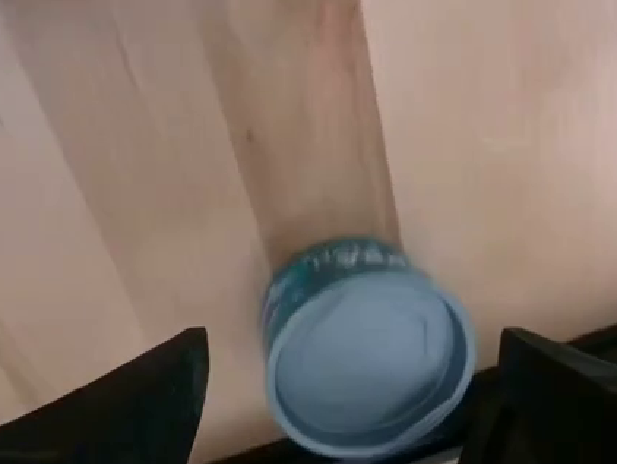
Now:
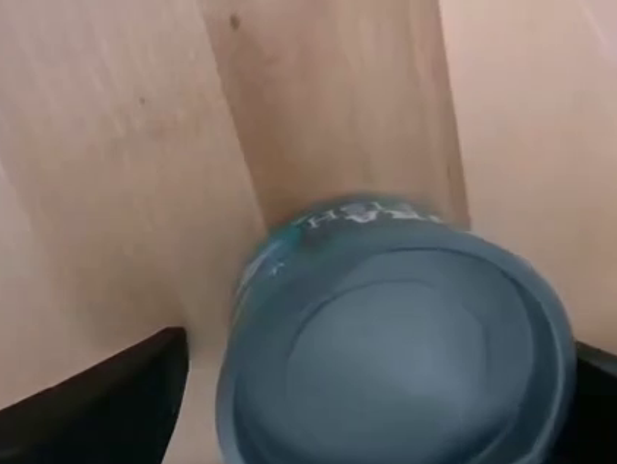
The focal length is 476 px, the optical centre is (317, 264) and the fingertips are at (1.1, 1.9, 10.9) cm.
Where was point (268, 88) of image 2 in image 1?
[271, 175]
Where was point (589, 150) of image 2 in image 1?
[482, 199]
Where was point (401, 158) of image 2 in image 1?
[356, 210]
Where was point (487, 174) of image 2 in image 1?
[414, 215]
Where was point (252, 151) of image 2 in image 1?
[260, 215]
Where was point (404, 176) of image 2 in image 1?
[357, 218]
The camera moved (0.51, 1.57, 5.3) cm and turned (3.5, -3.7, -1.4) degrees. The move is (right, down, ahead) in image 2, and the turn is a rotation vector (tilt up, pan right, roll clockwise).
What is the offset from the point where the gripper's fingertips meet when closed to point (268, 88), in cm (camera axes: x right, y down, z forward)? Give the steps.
Same point in image 1: (271, 175)
Lens distortion: small
Corrected for the turn = (271, 175) rotated by (-3.5, 3.7, 1.4) degrees = (304, 204)
Shift in y = 204 - 88 = 116 px
Pixels from centre = 204 - 264 = -60 px
Depth = (focal length * move down - pixels from centre * move ahead) / shift = (476 * 1.57 - (-60) * 5.3) / 116 = (747.32 - (-318)) / 116 = 1065.32 / 116 = 9.2 cm
Right of the camera = (x - centre x) * depth / focal length = (268 - 317) * 9.2 / 476 = -0.9 cm
Down from the camera = (y - centre y) * depth / focal length = (88 - 264) * 9.2 / 476 = -3.4 cm
Offset = (right, down, depth) - fingertips = (-0.9, -3.4, 9.2) - (1.1, 1.9, 10.9) = (-2.0, -5.3, -1.7) cm
Would closing now pinch that exact spot? no
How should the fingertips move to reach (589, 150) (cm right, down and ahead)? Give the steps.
Same point in image 1: (482, 199)
Lens distortion: small
Corrected for the turn = (482, 199) rotated by (-3.5, 3.7, 1.4) degrees = (517, 232)
Shift in y = 232 - 150 = 82 px
Pixels from centre = 232 - 264 = -32 px
Depth = (focal length * move down - pixels from centre * move ahead) / shift = (476 * 1.57 - (-32) * 5.3) / 82 = (747.32 - (-169.6)) / 82 = 916.92 / 82 = 11.2 cm
Right of the camera = (x - centre x) * depth / focal length = (589 - 317) * 11.2 / 476 = 6.4 cm
Down from the camera = (y - centre y) * depth / focal length = (150 - 264) * 11.2 / 476 = -2.7 cm
Offset = (right, down, depth) - fingertips = (6.4, -2.7, 11.2) - (1.1, 1.9, 10.9) = (5.3, -4.6, 0.3) cm
Would closing now pinch that exact spot? no
